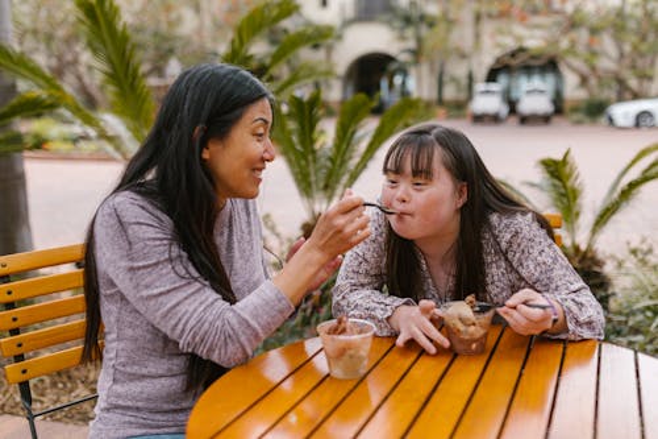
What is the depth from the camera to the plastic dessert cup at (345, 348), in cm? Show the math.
Opposite edges: (345, 317), (345, 379)
Actual size across the line of sight ≈ 14.7 cm
Apparent size = 379 - 317 = 62 px
Focal length ≈ 660 px
Depth = focal length × actual size / apparent size = 660 × 14.7 / 62 = 156.5 cm
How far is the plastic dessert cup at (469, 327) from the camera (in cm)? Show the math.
Opposite edges: (466, 300), (466, 354)
Actual size across the line of sight ≈ 14.1 cm
Apparent size = 354 - 300 = 54 px
Depth = focal length × actual size / apparent size = 660 × 14.1 / 54 = 172.3 cm
